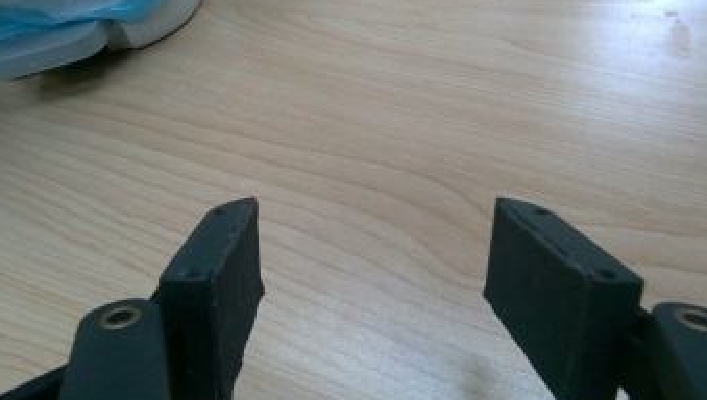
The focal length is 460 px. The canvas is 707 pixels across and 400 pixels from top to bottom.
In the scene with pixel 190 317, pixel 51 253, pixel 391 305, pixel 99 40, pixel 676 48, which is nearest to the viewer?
pixel 190 317

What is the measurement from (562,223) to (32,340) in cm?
17.3

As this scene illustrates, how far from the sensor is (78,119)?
0.235 meters

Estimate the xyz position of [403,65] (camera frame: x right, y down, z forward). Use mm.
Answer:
(25, -67, 227)

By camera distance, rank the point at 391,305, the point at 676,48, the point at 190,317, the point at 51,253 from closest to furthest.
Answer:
the point at 190,317, the point at 391,305, the point at 51,253, the point at 676,48

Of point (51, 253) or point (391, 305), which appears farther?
point (51, 253)

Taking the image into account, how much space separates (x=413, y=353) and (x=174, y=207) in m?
0.114

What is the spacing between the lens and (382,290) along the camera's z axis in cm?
15.1

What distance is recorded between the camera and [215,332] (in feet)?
0.225

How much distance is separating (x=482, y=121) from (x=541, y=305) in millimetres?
126

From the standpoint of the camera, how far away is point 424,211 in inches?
6.66

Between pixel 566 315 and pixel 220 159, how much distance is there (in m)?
0.162

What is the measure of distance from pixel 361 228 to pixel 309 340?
46mm

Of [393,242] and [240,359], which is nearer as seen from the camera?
[240,359]

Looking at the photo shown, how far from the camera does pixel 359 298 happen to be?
150mm

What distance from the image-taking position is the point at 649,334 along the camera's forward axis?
0.067 m

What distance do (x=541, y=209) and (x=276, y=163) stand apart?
0.125 m

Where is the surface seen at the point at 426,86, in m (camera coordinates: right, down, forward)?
(0.034, -0.053, 0.215)

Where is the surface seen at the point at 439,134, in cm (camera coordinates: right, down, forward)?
(3.6, -2.8, 19.3)

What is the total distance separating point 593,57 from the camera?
8.38 inches

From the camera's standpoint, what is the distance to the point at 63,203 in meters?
0.196

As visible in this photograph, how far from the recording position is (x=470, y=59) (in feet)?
0.733

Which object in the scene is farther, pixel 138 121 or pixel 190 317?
pixel 138 121
